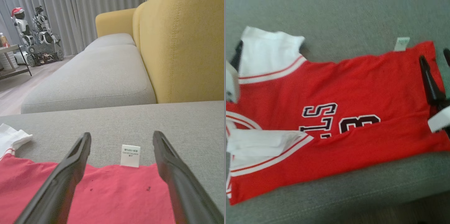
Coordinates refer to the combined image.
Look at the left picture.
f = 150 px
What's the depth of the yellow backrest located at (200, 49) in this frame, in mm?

416 millimetres.

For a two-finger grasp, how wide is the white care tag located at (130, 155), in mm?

27 millimetres.

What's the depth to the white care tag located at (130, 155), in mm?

216 millimetres.

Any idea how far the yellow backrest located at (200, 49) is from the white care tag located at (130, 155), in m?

0.380 metres.

